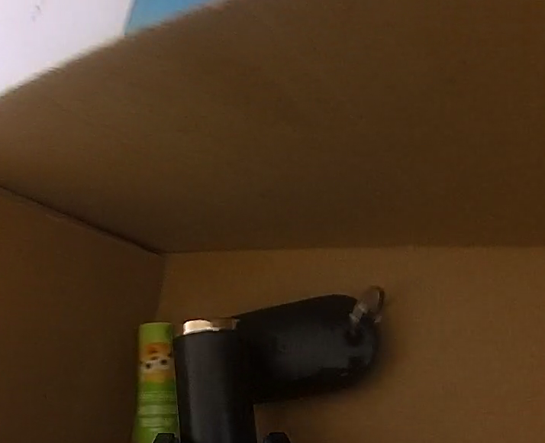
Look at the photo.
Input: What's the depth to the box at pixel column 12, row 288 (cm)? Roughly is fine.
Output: approximately 15 cm
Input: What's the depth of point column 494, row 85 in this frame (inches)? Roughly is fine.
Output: approximately 3 in
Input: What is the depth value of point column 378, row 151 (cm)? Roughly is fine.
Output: approximately 11 cm
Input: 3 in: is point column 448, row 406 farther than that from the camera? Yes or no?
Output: yes
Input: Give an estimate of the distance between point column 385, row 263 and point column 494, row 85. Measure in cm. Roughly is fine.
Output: approximately 9 cm
